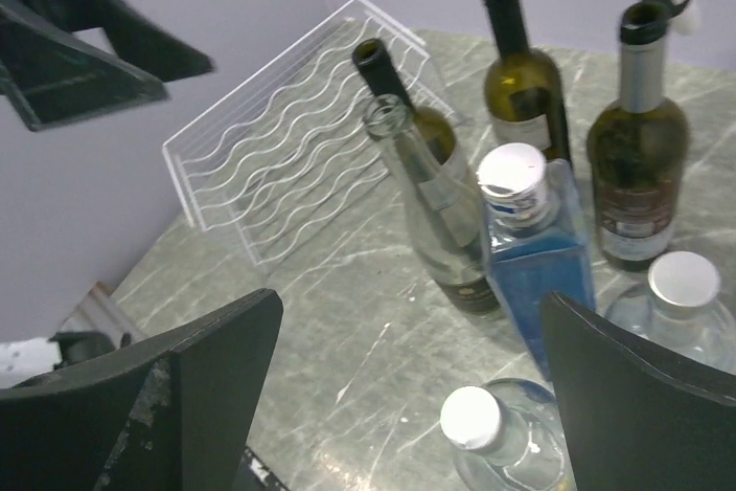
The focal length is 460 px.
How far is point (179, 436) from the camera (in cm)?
9.1
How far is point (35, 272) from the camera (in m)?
0.72
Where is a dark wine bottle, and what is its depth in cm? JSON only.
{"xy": [522, 82], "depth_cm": 39.8}
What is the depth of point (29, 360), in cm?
48.9
